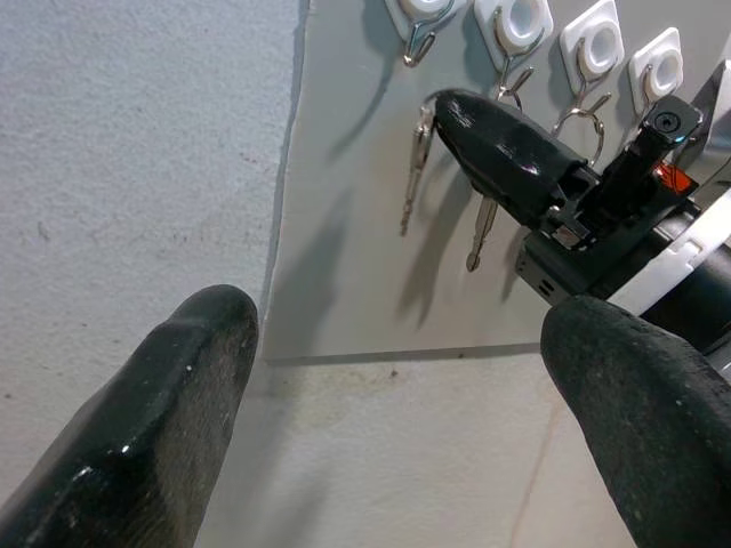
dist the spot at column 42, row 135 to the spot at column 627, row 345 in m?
0.213 m
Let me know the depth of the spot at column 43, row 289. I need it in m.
0.202 m
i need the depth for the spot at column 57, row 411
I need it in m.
0.225 m
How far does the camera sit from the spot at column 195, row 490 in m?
0.070 m
